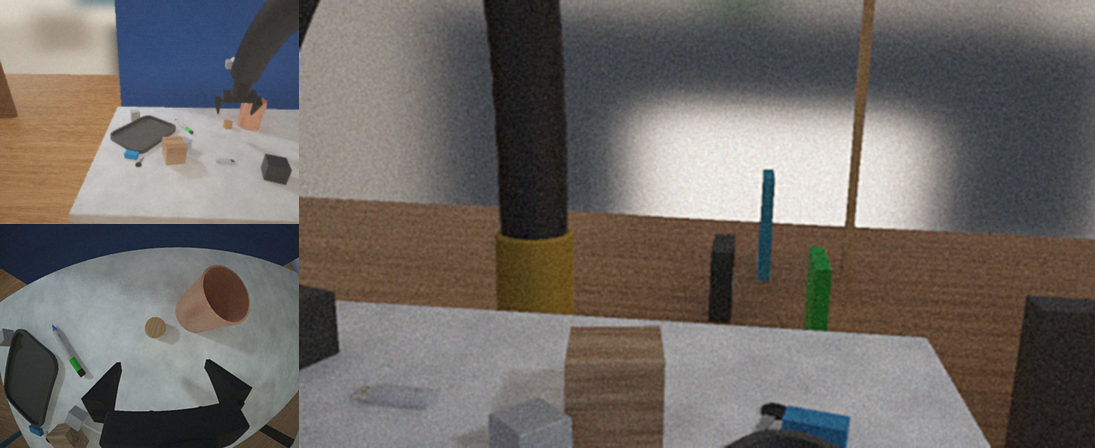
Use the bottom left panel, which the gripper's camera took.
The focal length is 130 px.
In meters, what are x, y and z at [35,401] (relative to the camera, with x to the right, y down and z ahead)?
(-0.269, 0.155, 0.198)

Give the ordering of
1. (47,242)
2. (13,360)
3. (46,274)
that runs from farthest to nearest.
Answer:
(46,274) → (47,242) → (13,360)

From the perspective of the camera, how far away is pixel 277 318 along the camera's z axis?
273mm

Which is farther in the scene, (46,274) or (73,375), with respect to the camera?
(46,274)

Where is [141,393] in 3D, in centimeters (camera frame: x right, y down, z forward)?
(-1.5, 10.7, 22.6)

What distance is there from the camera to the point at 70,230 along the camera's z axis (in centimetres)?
23.3

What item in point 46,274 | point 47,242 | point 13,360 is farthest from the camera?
point 46,274

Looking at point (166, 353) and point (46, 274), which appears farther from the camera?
point (46, 274)

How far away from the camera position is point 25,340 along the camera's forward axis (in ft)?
0.679

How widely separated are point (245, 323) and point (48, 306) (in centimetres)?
45.2

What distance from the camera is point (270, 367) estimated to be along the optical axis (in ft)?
0.847

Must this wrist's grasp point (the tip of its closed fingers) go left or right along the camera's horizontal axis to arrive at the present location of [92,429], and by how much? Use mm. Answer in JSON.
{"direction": "left", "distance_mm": 138}

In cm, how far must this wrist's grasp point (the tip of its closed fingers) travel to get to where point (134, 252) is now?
24.1

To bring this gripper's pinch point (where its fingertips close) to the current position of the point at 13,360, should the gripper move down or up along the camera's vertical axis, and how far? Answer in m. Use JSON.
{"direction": "down", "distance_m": 0.026}

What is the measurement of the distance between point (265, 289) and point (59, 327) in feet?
1.819

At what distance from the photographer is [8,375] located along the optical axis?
190 millimetres

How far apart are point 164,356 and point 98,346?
4.74 inches

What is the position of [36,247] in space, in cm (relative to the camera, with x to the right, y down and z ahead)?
(-33.9, -26.7, 22.2)

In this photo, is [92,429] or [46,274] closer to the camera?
[92,429]

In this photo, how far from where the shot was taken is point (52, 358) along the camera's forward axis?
0.203m

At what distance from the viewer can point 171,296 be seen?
244 mm

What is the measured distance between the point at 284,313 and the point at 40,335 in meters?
0.720

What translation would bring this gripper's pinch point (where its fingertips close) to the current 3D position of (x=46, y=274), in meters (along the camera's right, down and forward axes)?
(-0.428, -0.280, 0.220)

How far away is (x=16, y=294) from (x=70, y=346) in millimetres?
251

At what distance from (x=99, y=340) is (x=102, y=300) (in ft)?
0.246

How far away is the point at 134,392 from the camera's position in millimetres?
225

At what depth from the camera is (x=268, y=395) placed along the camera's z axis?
0.830 feet
